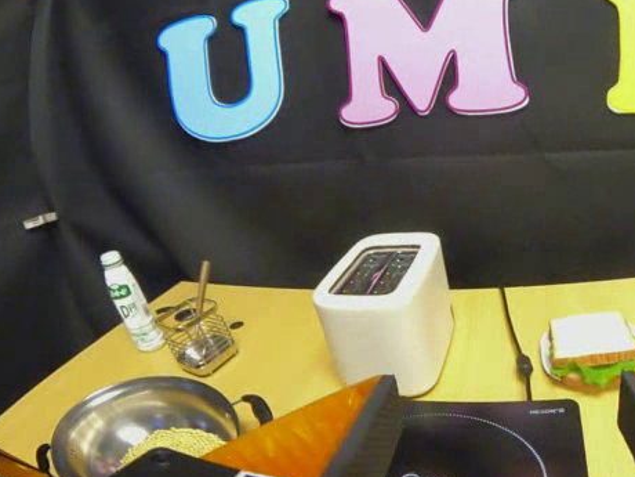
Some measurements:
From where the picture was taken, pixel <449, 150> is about 77.9 cm away.
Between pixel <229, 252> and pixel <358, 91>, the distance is 50.4 cm.
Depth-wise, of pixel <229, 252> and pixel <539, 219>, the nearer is pixel <539, 219>.
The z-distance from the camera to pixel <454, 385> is 50.9 cm.
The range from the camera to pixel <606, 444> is 32.5 cm.
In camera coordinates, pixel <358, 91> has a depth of 79.8 cm.
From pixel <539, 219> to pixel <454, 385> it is 44.2 cm.
